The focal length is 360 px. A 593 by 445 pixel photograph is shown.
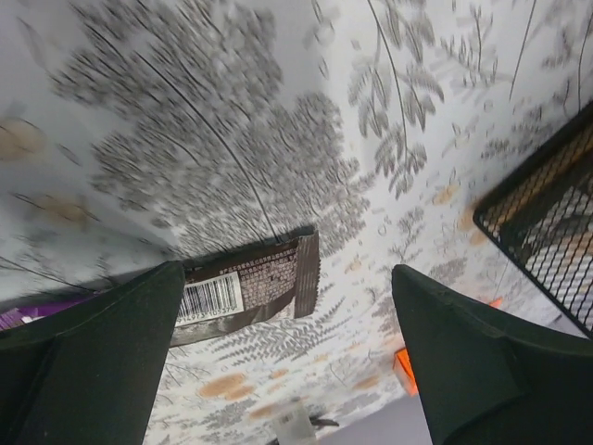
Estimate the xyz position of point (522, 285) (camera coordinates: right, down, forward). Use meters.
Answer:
(0.286, 0.073, 0.441)

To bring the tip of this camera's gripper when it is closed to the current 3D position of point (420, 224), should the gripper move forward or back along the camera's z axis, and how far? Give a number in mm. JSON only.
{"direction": "forward", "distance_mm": 69}

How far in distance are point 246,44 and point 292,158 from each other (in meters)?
0.05

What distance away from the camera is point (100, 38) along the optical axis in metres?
0.09

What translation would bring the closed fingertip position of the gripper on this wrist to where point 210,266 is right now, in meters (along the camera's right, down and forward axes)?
(-0.033, 0.000, 0.012)

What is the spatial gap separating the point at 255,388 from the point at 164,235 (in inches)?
9.70

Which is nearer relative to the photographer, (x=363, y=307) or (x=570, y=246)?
(x=570, y=246)

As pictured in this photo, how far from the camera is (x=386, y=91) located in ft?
0.43

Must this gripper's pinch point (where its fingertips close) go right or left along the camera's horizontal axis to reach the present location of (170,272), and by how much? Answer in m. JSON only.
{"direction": "left", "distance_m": 0.043}

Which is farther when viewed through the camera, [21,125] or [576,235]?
[576,235]

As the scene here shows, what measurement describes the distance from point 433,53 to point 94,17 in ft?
0.34

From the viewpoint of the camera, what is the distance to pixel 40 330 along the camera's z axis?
0.07m

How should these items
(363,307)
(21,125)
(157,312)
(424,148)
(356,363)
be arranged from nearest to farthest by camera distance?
(21,125) < (157,312) < (424,148) < (363,307) < (356,363)

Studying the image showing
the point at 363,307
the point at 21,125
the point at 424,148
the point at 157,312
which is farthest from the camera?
the point at 363,307

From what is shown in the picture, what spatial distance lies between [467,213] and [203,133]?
18.4cm

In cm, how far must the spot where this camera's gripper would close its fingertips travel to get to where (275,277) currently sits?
3.4

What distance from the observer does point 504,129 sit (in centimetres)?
17.7

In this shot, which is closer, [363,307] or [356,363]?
[363,307]

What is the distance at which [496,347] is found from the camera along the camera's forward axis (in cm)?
7.3

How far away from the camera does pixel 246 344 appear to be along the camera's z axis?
25.2 cm

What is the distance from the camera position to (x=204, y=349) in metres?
0.23

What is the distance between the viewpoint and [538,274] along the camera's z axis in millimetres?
264

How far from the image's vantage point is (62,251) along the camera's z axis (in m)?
0.13

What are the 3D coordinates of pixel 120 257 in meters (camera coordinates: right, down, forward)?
(-0.066, 0.012, 0.141)

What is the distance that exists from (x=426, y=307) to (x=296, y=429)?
13.75 inches

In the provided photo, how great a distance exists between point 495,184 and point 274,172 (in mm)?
150

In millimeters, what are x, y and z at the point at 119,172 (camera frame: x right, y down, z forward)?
(-53, -17, 114)
